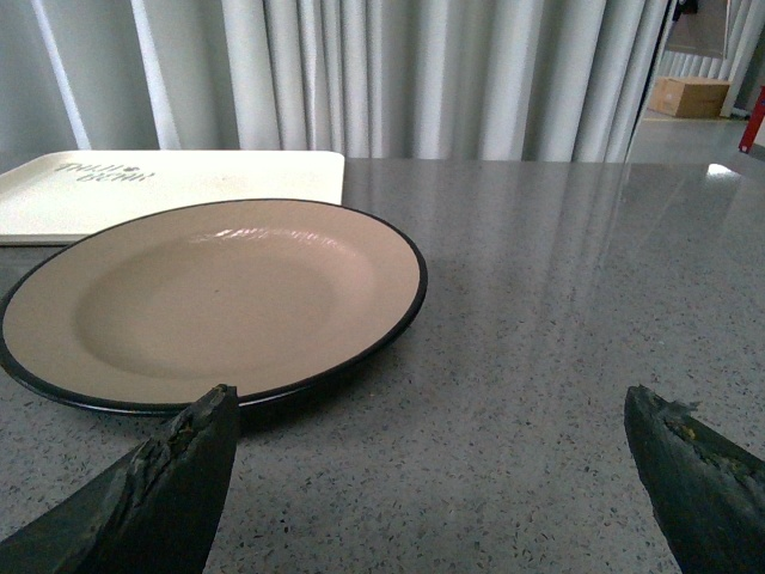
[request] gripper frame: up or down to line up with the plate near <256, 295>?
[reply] down
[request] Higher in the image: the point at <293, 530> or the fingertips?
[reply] the fingertips
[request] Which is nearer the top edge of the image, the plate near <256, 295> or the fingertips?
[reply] the plate near <256, 295>
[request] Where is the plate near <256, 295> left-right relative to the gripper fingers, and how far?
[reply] 9.1 centimeters left
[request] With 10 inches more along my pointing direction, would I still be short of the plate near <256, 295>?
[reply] no
